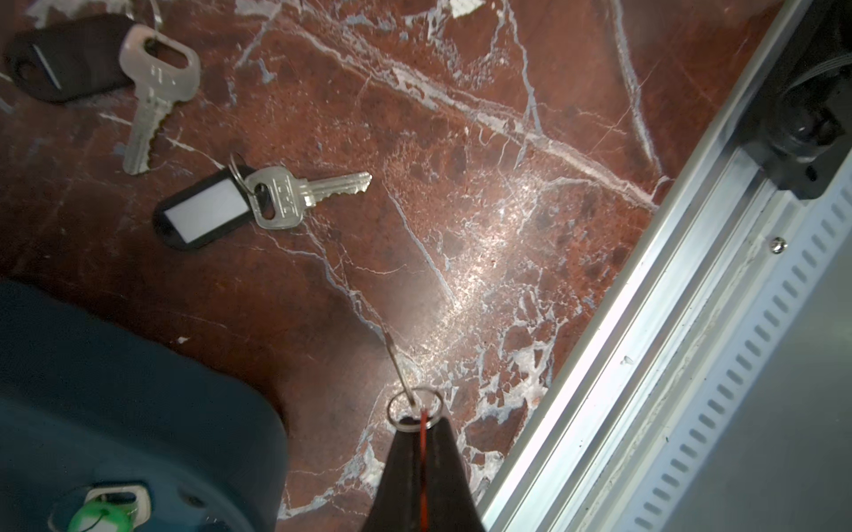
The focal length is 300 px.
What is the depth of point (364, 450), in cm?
15.9
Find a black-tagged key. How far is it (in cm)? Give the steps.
Location: (208, 209)
Endpoints: (159, 235), (244, 191)
Apparent size = sqrt((244 - 159)^2 + (235 - 191)^2) = 96 px
True size ≈ 4.0 cm
Distance from the camera = focal length * true size / apparent size = 300 * 4.0 / 96 = 12.5 cm
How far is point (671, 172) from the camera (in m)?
0.173
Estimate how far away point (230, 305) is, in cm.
13.7
